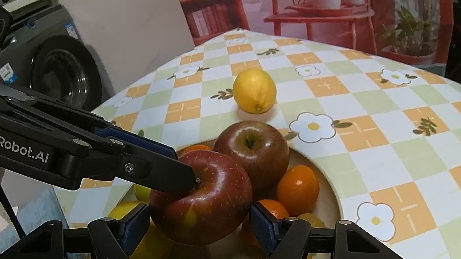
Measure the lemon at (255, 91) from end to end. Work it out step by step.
Real size ≈ 5.6 cm
Edge pixels: (232, 91), (276, 91)
Apparent size = 276 - 232 = 44 px
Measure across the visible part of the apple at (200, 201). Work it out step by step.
Real size ≈ 5.7 cm
Edge pixels: (170, 238), (234, 161)
Apparent size = √((234 - 170)² + (238 - 161)²) = 100 px
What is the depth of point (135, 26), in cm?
112.0
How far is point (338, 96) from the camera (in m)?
0.30
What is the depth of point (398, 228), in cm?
14.8
